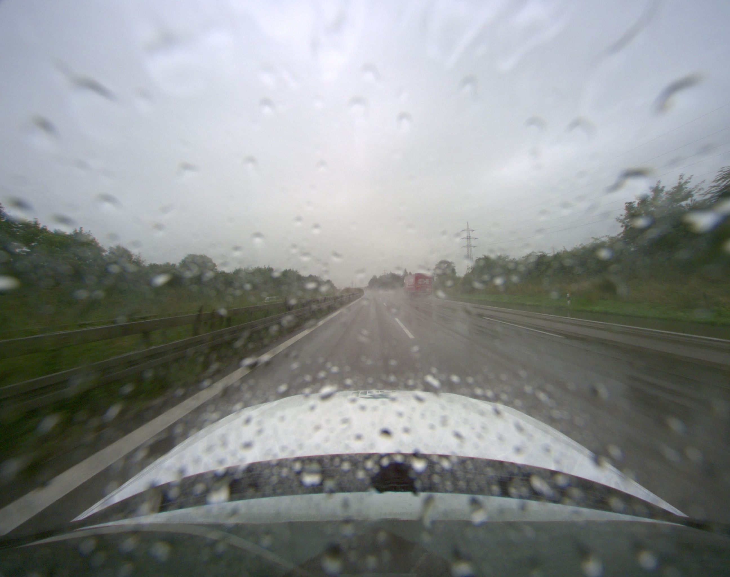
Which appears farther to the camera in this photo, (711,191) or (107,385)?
(711,191)

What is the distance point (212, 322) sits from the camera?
21.5ft

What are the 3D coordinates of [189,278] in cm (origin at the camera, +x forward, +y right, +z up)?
(4610, -3052, 141)

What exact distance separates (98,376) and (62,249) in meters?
38.6

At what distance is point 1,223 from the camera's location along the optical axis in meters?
23.8

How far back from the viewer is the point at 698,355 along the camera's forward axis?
19.6 ft

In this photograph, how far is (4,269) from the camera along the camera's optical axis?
23.6 meters

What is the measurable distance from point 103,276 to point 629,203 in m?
52.6

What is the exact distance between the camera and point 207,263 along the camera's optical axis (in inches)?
2243

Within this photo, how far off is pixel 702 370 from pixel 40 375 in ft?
31.8

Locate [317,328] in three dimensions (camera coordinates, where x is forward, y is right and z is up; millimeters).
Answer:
(11557, -2224, -1723)

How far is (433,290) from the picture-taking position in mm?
42446

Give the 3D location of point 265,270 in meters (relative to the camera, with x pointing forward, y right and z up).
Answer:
(79.34, -30.40, 4.74)

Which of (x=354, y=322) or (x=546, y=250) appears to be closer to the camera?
(x=354, y=322)

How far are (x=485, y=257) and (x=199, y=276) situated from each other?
167 feet

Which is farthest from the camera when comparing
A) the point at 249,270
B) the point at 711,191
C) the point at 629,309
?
the point at 249,270

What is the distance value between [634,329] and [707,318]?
5.17 meters

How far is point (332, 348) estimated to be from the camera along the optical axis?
717 centimetres

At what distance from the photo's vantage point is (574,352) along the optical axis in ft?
21.0

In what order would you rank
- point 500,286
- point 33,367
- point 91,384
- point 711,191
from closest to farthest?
1. point 33,367
2. point 91,384
3. point 711,191
4. point 500,286

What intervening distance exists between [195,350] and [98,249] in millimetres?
37688

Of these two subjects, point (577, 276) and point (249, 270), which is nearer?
point (577, 276)

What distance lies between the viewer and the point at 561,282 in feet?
86.4
